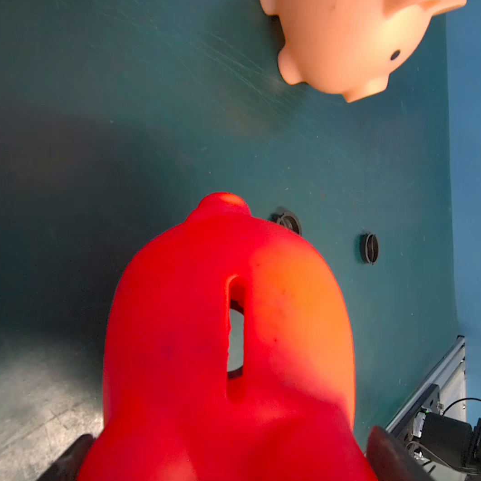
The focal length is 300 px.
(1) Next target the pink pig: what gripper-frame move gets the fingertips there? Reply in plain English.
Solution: The hand-frame displacement from the fingertips to the pink pig is 7.9 cm to the right, 12.4 cm up and 16.8 cm forward.
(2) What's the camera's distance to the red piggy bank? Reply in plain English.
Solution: In this image, the depth of the red piggy bank is roughly 7.3 cm.
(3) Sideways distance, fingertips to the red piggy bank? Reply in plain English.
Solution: The lateral shift required before the jaws line up with the red piggy bank is 0.4 cm to the left.
